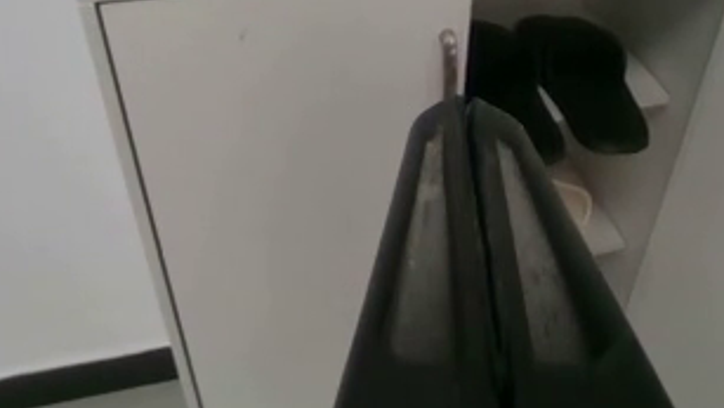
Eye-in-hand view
the spot at pixel (81, 298) observed depth (mm) = 1052
the spot at pixel (708, 34) depth estimate (mm) = 678
the spot at pixel (10, 178) depth from viewpoint (mm) = 900
the spot at pixel (644, 232) range from camera (mm) = 856
the spot at pixel (307, 31) z-depth (mm) = 523
the spot at pixel (343, 239) depth value (mm) = 672
camera-to-spot at pixel (673, 187) distance (mm) = 783
